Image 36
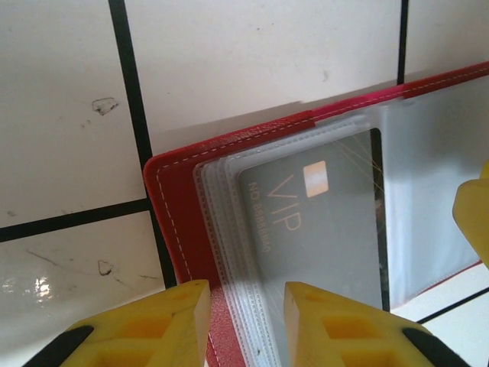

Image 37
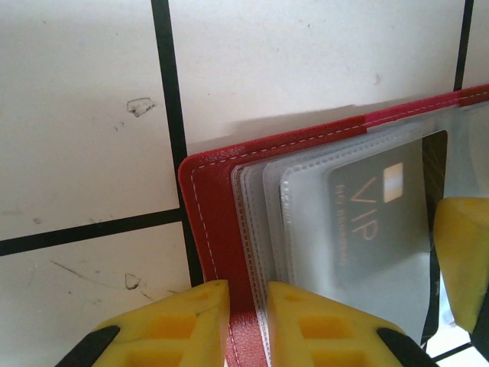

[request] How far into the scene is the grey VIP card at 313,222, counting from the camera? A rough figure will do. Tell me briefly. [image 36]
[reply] It's 0.11 m away.
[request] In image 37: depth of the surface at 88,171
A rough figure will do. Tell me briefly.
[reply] About 0.07 m from the camera.
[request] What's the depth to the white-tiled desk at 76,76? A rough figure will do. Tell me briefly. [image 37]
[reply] 0.07 m from the camera.
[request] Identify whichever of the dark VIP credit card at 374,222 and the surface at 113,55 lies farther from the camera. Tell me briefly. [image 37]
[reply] My answer is the dark VIP credit card at 374,222.
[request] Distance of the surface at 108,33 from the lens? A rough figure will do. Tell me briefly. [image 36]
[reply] Approximately 0.08 m.
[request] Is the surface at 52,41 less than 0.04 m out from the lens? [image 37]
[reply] no
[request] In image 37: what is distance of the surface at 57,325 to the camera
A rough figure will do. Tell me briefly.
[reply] Roughly 0.08 m.
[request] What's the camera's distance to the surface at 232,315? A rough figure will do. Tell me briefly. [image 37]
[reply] 0.09 m.
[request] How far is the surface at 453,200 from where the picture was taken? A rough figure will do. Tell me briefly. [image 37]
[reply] 0.10 m.
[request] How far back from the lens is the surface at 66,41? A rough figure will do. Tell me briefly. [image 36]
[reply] 0.07 m, roughly.
